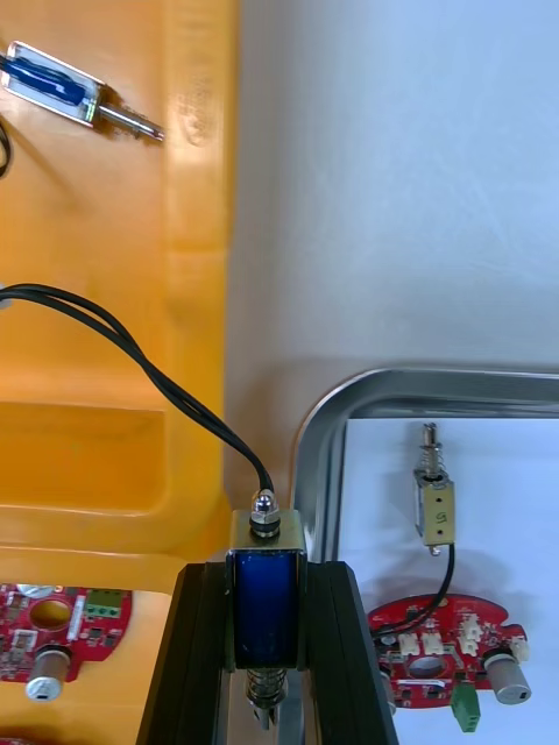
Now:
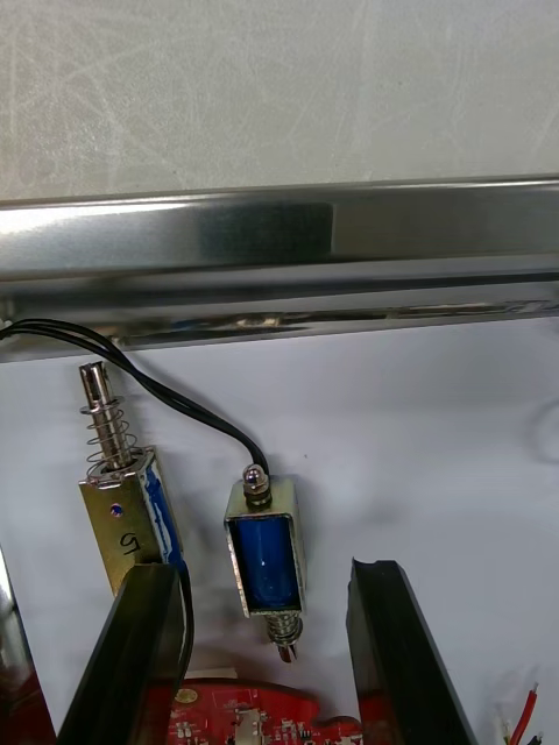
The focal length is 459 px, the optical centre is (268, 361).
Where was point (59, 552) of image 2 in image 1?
[373, 520]
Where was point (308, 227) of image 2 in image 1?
out of view
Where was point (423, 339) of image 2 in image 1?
out of view
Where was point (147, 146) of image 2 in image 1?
[477, 320]
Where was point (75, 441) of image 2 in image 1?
[402, 461]
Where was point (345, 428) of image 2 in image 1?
[543, 467]
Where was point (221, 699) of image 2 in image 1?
[459, 606]
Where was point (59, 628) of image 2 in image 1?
[358, 563]
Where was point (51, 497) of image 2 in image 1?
[378, 490]
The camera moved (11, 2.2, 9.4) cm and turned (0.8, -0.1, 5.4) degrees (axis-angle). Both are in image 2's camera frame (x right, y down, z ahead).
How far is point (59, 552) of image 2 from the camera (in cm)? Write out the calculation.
Match in image 1: (373, 520)
Lens distortion: small
Corrected for the turn = (373, 520) rotated by (-0.8, 0.1, -5.4) degrees = (389, 517)
Parallax in x = 389 - 59 = 330 px
Pixels from centre = 389 - 268 = 121 px
Depth = (focal length × move right - pixels from centre × move ahead) / parallax = (459 × 11 - 121 × 9.4) / 330 = (5049 - 1137.4) / 330 = 3911.6 / 330 = 11.9 cm
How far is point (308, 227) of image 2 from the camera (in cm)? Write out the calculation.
Match in image 1: out of view, so can't triangulate
Depth ≈ 7.0 cm
